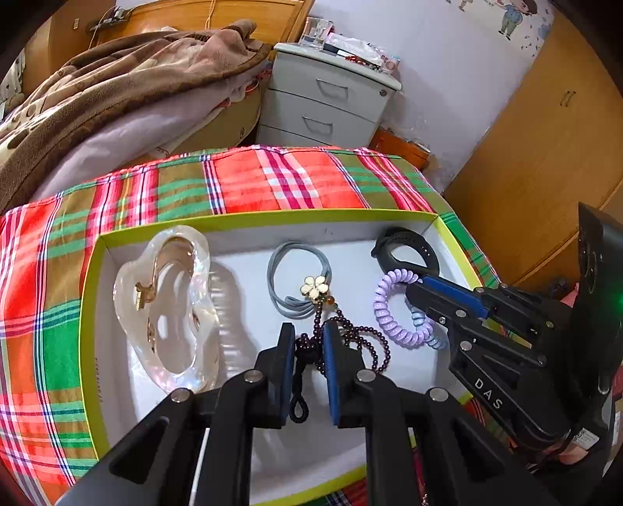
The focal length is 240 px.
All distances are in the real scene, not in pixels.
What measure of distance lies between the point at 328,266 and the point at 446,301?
0.086m

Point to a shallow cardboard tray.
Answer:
(90, 311)

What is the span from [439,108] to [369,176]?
42.91 inches

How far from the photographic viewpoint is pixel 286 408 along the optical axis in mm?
68

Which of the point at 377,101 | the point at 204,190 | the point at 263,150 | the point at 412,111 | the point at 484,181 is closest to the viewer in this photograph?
the point at 204,190

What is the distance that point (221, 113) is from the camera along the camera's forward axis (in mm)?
511

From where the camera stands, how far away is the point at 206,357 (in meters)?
0.083

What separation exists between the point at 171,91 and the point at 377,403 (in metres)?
0.520

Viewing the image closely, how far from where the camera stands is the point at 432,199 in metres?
0.284

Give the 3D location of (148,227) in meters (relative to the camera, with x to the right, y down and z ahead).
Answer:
(-0.091, -0.023, 0.115)

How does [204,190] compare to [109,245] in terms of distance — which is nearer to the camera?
[109,245]

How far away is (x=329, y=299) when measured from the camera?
14.5cm

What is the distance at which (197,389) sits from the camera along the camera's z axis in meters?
0.076

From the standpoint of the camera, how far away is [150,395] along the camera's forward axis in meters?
0.094

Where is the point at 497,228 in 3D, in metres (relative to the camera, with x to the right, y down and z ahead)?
(0.757, -0.158, 0.724)

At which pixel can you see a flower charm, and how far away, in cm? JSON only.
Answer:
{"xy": [315, 288], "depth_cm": 14.6}

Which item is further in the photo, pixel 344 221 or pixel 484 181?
pixel 484 181

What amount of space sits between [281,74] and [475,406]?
2.820 ft

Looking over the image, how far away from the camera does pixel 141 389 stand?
94 mm
